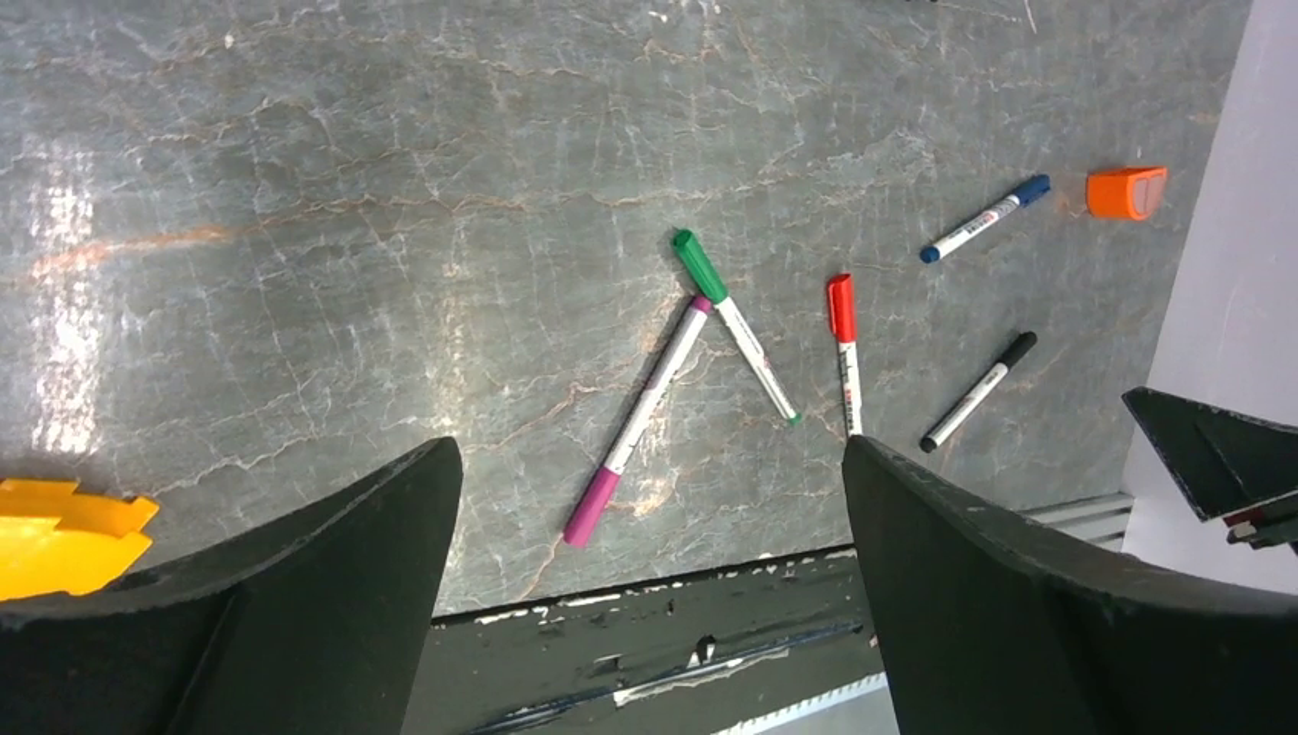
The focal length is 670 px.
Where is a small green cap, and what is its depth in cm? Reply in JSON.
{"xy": [688, 245], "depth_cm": 32.5}
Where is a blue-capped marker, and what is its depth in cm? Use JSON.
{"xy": [1033, 187], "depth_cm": 47.9}
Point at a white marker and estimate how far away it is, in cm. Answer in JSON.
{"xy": [1024, 340], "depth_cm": 52.2}
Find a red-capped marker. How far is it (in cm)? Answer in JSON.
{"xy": [841, 284], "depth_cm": 39.1}
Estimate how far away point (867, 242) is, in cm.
40.9
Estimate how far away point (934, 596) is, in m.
0.100
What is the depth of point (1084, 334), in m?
0.590
